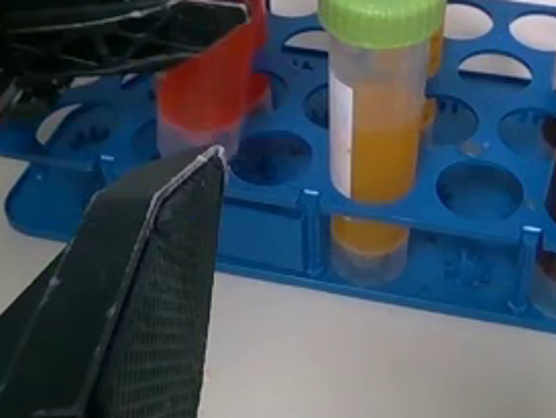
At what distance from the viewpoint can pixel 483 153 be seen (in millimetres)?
265

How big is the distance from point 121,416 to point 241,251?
0.212 m

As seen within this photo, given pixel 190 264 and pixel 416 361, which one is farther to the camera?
pixel 416 361

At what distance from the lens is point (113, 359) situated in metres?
0.066

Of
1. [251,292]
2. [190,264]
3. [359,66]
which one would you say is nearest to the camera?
[190,264]

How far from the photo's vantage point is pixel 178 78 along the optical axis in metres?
0.251

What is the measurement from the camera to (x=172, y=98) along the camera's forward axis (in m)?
0.259

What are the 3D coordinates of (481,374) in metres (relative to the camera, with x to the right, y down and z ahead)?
(0.064, 0.051, 0.255)

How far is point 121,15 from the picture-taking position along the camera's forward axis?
0.718 feet

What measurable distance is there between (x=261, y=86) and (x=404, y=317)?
0.095 metres

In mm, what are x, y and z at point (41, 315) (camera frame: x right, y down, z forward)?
(-19, 8, 70)

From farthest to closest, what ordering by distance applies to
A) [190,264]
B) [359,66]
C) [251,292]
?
[251,292], [359,66], [190,264]

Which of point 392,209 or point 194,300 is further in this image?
point 392,209

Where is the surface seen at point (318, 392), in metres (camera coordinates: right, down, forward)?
(0.013, 0.055, 0.254)

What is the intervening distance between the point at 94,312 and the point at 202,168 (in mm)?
29

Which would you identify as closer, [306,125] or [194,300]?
[194,300]

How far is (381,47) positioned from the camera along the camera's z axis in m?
0.211

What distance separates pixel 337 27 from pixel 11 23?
91 millimetres

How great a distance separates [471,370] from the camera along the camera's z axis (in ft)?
0.838

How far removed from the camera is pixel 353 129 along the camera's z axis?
0.236 m

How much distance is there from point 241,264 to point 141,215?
206 millimetres

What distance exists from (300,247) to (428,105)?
0.072 m

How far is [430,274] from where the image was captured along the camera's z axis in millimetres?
273
